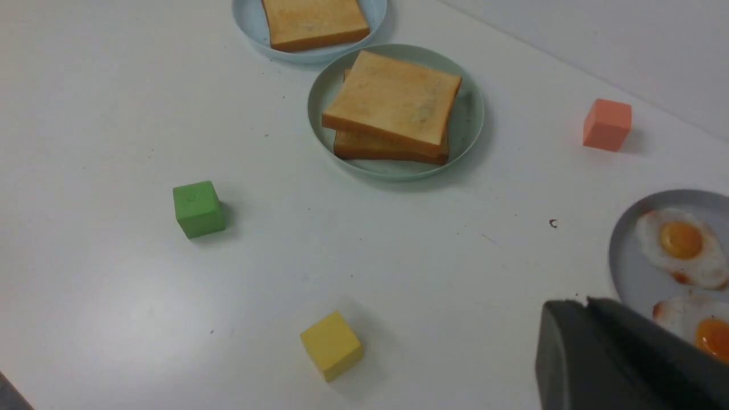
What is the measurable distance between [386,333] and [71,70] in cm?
47.0

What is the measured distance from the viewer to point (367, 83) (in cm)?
52.4

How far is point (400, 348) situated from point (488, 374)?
7.4 centimetres

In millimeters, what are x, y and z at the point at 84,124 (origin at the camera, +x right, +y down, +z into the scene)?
(-308, -95, 549)

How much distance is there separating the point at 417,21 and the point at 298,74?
169 mm

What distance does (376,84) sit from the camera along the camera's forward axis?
52.4 centimetres

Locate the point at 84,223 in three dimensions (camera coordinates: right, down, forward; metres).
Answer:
(-0.273, 0.009, 0.488)

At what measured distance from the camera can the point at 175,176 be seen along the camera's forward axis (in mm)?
517

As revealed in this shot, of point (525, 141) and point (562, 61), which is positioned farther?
point (562, 61)

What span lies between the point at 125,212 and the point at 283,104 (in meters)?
0.20

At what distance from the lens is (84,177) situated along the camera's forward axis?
0.52m

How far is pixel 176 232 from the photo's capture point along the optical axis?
1.588 feet

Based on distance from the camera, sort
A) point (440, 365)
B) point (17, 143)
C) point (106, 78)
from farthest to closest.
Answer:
1. point (106, 78)
2. point (17, 143)
3. point (440, 365)

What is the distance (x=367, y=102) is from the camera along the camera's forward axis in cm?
50.7

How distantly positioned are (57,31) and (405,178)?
46.8 centimetres

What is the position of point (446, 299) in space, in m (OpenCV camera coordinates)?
(0.062, 0.075, 0.453)

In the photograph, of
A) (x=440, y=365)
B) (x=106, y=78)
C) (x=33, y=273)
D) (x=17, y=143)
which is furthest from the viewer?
(x=106, y=78)

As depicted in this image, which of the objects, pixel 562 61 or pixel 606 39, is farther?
pixel 562 61

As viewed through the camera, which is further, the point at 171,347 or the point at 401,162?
the point at 401,162

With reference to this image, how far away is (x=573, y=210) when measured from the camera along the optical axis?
50.4 centimetres

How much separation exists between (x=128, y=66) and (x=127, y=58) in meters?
0.01

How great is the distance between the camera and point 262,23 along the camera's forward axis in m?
0.63

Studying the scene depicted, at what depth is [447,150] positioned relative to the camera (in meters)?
0.51
